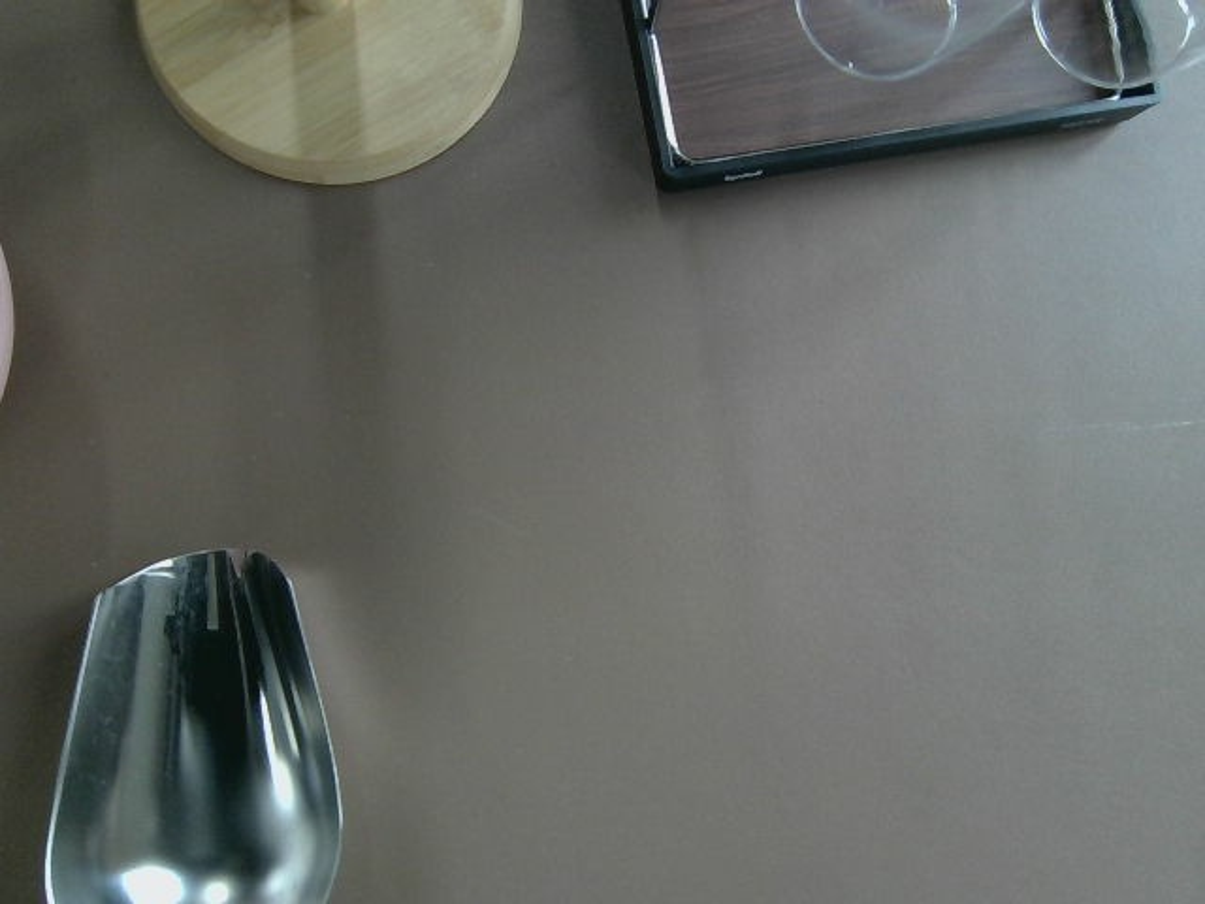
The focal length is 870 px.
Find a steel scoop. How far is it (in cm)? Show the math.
Position in the image: (198, 790)
Edges: (68, 726), (324, 726)
Span in pixels = 324 - 68 = 256 px
Real span: about 8.6 cm
Depth = focal length * real span / span in pixels = 870 * 8.6 / 256 = 29.2 cm
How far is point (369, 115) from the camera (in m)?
0.34
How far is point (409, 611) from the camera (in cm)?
33.6
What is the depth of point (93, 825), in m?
0.29
